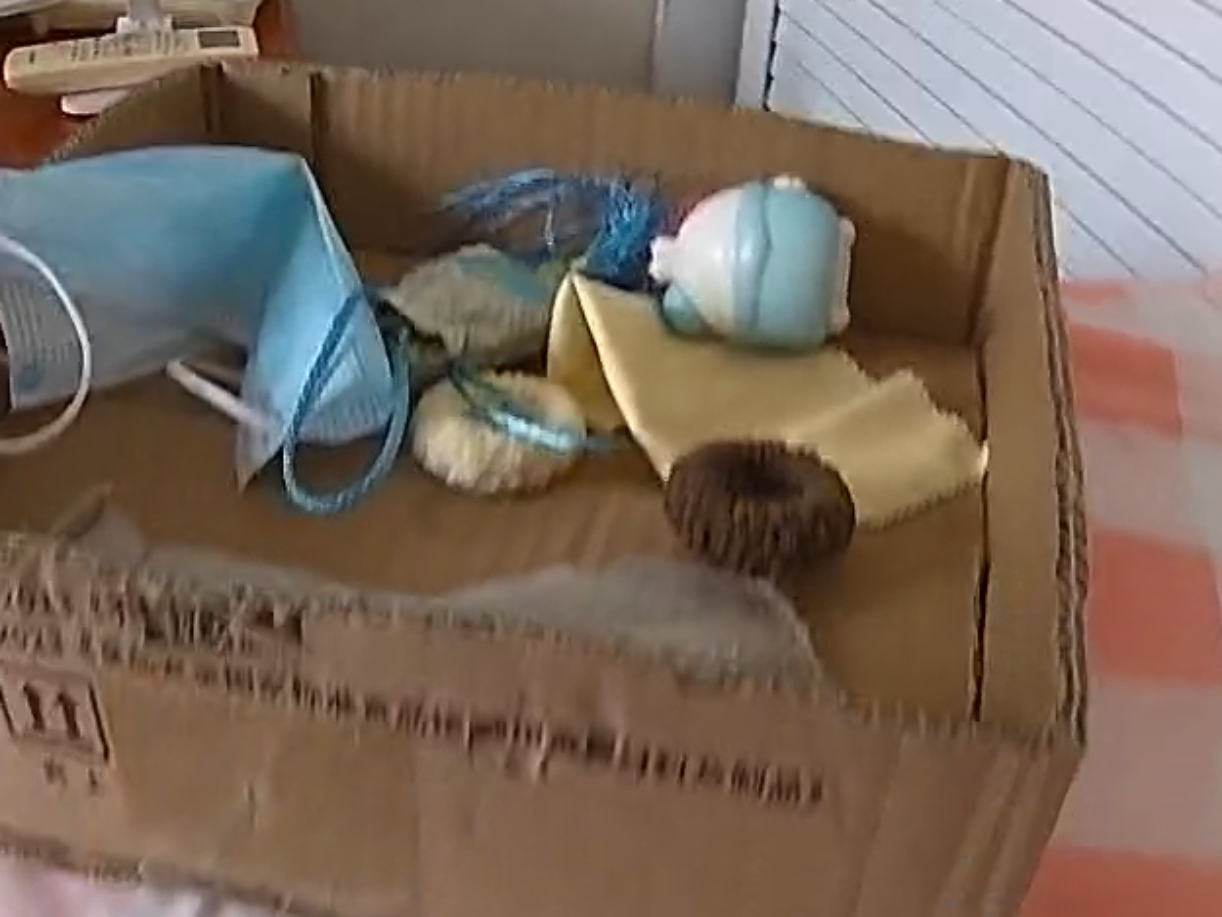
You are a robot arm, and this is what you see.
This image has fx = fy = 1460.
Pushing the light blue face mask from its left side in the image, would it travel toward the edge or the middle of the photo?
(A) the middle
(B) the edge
(A) the middle
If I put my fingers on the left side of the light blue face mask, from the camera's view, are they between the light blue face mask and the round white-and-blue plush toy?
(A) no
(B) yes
(A) no
